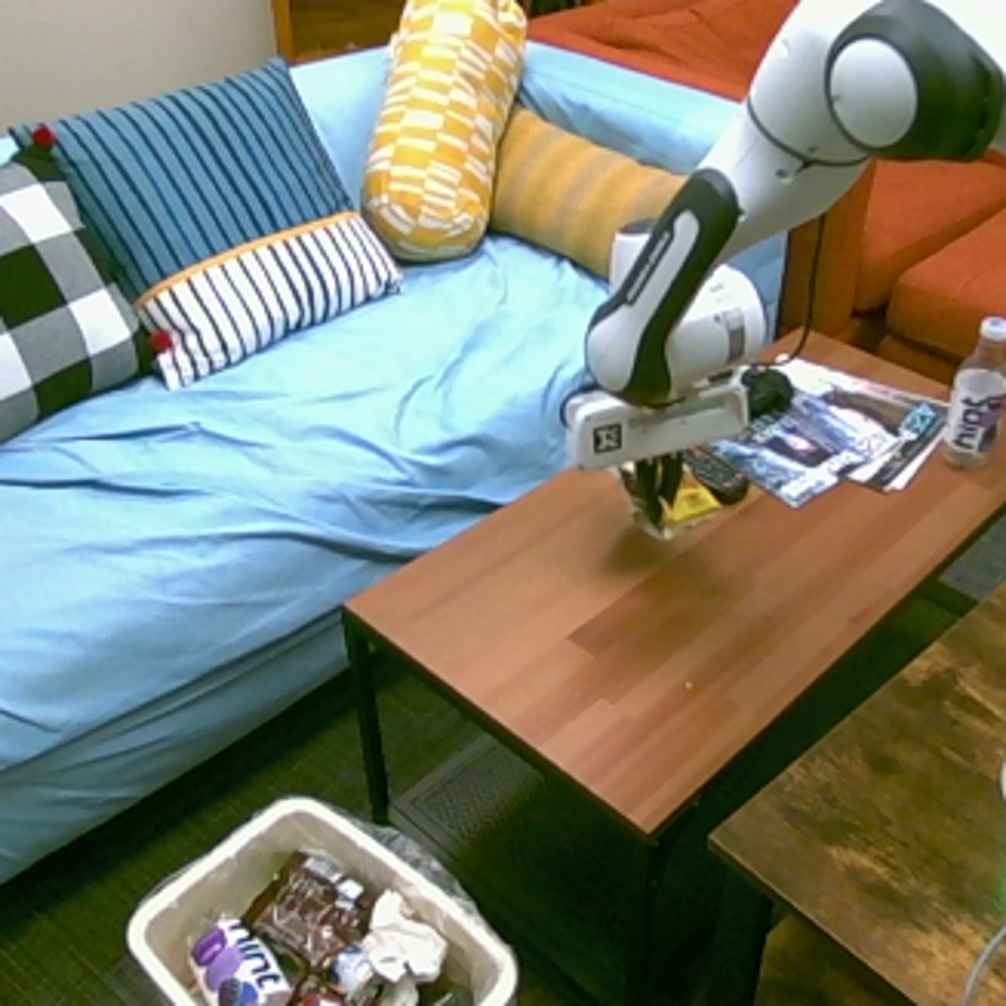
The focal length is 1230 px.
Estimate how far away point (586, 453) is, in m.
1.27
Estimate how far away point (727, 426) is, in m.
1.31
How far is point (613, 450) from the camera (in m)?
1.28
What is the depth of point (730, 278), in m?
1.14
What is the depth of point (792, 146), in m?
0.93
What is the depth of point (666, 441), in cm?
129.3
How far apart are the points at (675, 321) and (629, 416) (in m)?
0.24
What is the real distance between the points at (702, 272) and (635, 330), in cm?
9.6
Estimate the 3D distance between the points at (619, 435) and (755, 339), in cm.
19.8
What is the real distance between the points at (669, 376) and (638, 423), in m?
0.20
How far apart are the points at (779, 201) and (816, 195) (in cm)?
2.9
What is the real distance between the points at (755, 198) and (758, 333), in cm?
20.3
